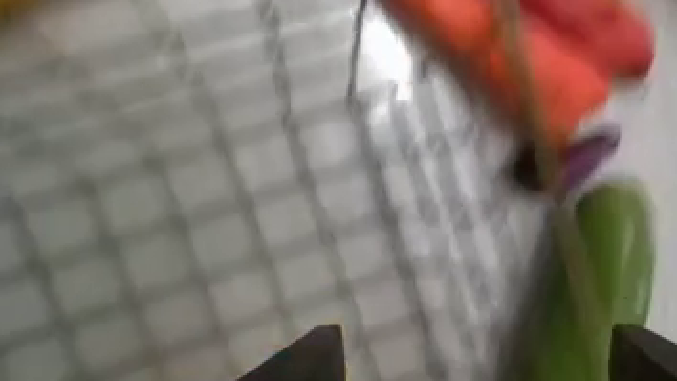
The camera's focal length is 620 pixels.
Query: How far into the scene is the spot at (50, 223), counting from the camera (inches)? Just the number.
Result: 10.7
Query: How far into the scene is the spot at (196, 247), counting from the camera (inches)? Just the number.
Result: 11.0
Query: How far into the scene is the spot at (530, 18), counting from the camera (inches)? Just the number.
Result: 10.5
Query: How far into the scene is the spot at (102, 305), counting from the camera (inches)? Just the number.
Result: 10.8
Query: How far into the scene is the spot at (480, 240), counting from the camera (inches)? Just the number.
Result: 11.6
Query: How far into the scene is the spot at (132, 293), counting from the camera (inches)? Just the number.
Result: 10.9
